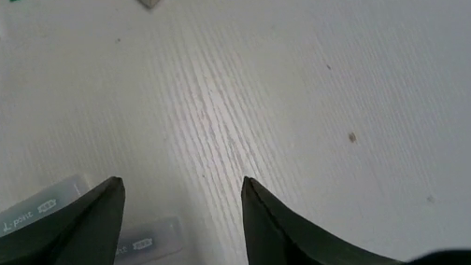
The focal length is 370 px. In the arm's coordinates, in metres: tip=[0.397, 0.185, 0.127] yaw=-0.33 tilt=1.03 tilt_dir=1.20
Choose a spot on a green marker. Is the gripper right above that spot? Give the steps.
Green marker: pixel (20, 216)
Spot straight below the gripper: (179, 192)
Gap right in the picture ≈ -0.110 m
Gap up in the picture ≈ -0.016 m
Picture right, in the arm's axes = (cos(yaw), sin(yaw)) = (cos(-0.33), sin(-0.33)) = (0.946, -0.324)
Picture up, in the arm's axes = (-sin(yaw), cos(yaw)) = (0.324, 0.946)
Move = gap right × picture right + gap up × picture up = -0.110 × (0.946, -0.324) + (-0.016) × (0.324, 0.946) = (-0.109, 0.021) m
Goal = tip + move = (0.397, 0.185) + (-0.109, 0.021) = (0.288, 0.206) m
Distance to move = √((-0.109)² + 0.021²) = 0.111 m
Lined up (within 0.02 m)? 0.111 ≥ 0.02, so no
